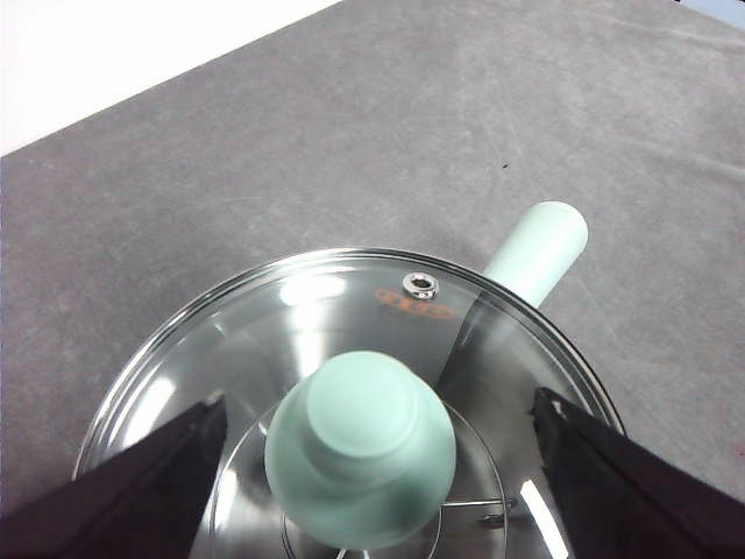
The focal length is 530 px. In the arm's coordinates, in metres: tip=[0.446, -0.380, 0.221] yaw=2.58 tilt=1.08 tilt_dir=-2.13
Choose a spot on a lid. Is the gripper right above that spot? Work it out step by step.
Lid: pixel (264, 328)
Spot straight below the gripper: (385, 407)
Gap right in the image ≈ -0.043 m
Gap up in the image ≈ 0.051 m
Image right, in the arm's axes = (cos(yaw), sin(yaw)) = (cos(2.58), sin(2.58)) = (-0.846, 0.533)
Image up, in the arm's axes = (-sin(yaw), cos(yaw)) = (-0.533, -0.846)
Move = gap right * image right + gap up * image up = -0.043 * (-0.846, 0.533) + 0.051 * (-0.533, -0.846) = (0.009, -0.066) m
New position = tip + move = (0.446, -0.380) + (0.009, -0.066) = (0.455, -0.446) m
Distance to move = sqrt(0.009^2 + (-0.066)^2) = 0.067 m
Lined up (within 0.02 m)? 0.067 >= 0.02, so no
